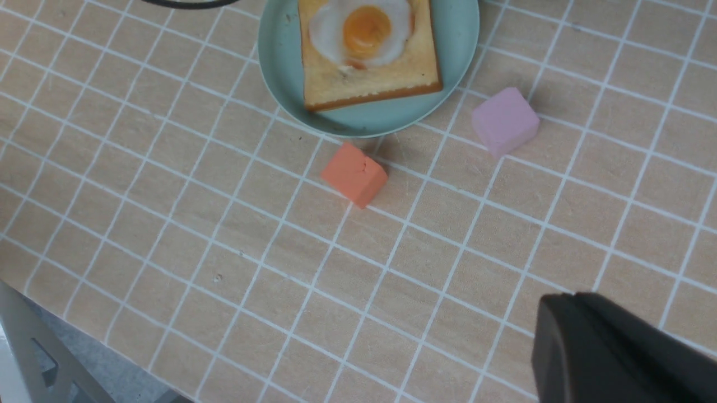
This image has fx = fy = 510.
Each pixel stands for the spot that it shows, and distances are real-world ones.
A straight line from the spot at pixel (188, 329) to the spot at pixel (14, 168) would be two hundred forty-five millimetres long.
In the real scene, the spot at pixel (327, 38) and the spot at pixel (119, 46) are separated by two hundred seventeen millimetres, point to point.
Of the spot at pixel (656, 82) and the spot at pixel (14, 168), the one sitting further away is the spot at pixel (14, 168).
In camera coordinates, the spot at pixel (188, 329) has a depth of four hundred twenty-three millimetres.
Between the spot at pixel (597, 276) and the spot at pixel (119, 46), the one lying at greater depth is the spot at pixel (119, 46).
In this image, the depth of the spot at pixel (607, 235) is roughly three hundred seventy-three millimetres.
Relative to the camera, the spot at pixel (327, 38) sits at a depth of four hundred twenty-seven millimetres.
